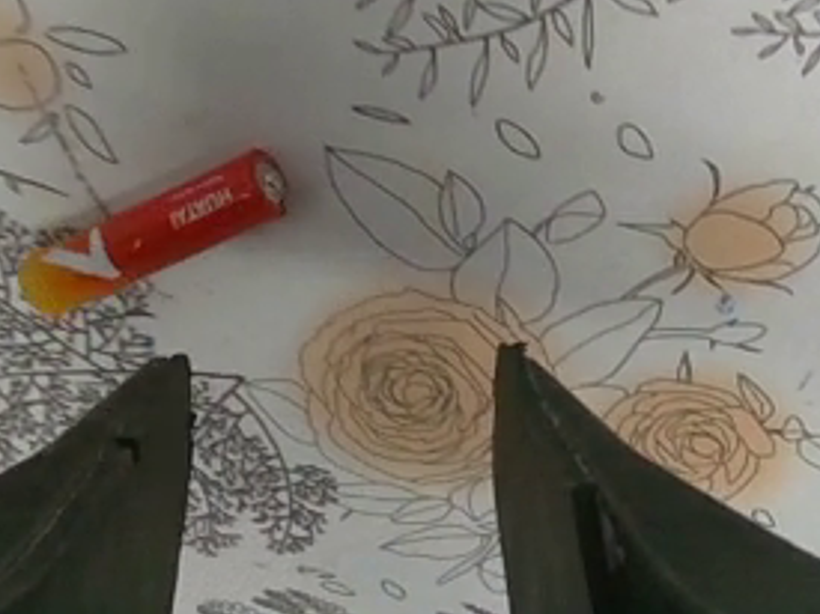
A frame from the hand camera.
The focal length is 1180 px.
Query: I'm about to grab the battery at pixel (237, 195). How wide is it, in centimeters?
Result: 1.0 centimeters
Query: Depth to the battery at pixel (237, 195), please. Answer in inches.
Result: 6.5 inches
